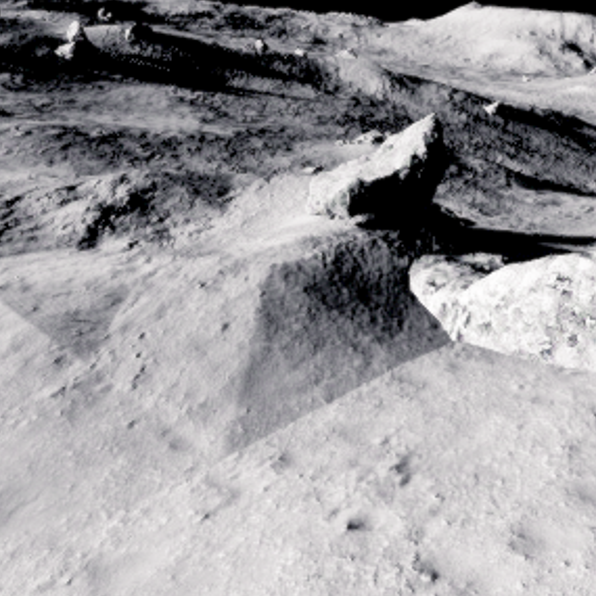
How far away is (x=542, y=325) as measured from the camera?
11931 millimetres

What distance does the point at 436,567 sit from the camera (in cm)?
669

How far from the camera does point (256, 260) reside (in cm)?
1705

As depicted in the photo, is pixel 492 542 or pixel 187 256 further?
pixel 187 256

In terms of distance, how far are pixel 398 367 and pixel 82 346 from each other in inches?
259

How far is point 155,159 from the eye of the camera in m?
46.9

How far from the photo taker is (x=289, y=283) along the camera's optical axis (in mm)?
15364

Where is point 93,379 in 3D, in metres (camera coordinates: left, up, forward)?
(3.75, -1.63, 13.32)

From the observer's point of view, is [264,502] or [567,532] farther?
[264,502]

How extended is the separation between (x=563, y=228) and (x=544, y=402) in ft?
77.1

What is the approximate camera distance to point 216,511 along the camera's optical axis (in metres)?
9.09

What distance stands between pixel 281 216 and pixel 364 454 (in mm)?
16121

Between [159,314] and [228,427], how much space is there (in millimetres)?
4643

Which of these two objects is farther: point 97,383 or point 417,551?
point 97,383

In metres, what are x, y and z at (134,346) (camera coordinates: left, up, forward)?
(3.15, -1.05, 14.08)

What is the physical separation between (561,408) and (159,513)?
20.2ft

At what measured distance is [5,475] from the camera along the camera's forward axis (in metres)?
10.7

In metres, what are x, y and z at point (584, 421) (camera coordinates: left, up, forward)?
(-4.28, -1.83, 9.30)

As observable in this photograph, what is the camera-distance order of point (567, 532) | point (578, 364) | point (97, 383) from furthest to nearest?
point (97, 383) > point (578, 364) > point (567, 532)

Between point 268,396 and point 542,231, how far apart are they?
904 inches

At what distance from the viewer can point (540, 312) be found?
11.9 meters

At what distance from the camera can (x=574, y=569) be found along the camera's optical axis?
6.04m

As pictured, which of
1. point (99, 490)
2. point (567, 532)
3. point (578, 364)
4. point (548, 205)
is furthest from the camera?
point (548, 205)
